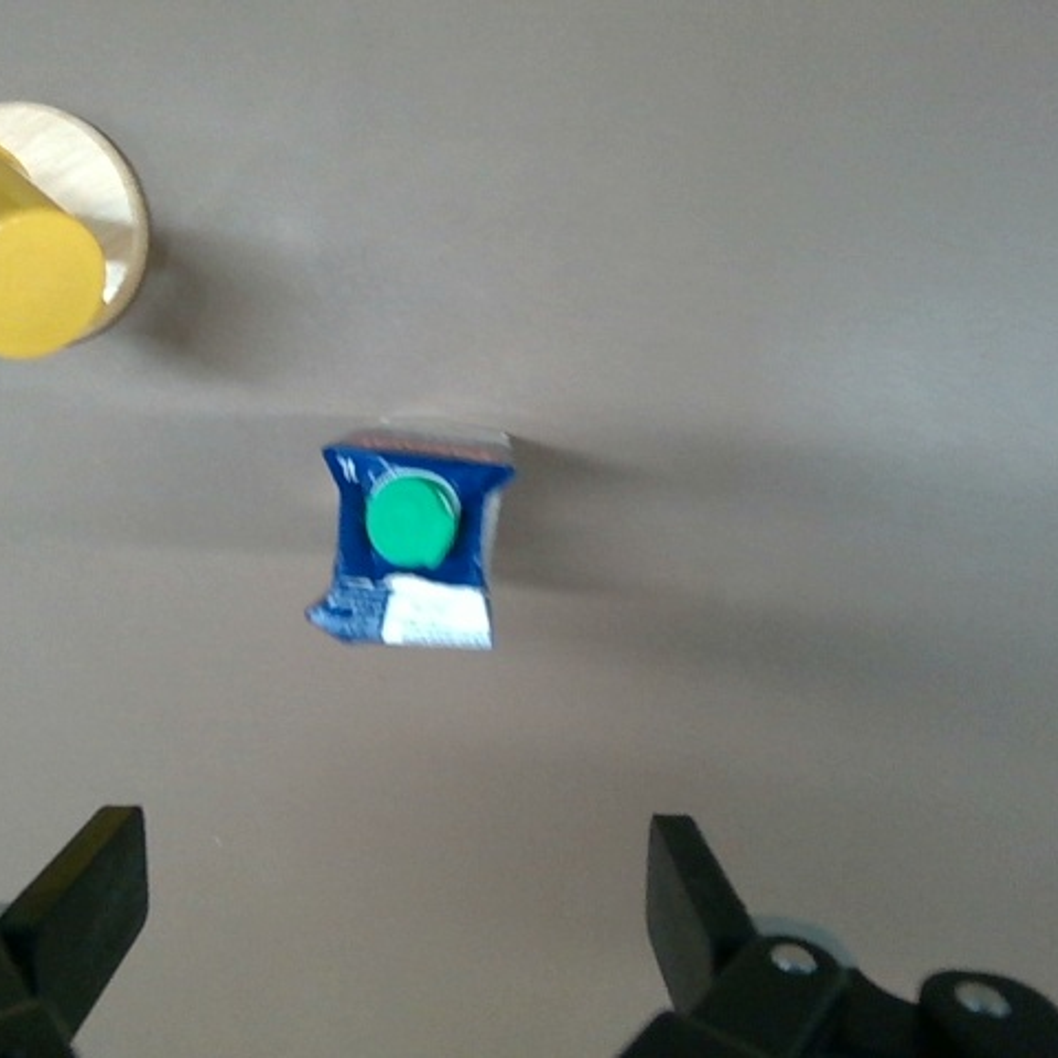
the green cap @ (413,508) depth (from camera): 300 millimeters.
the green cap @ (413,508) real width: 32 millimeters.
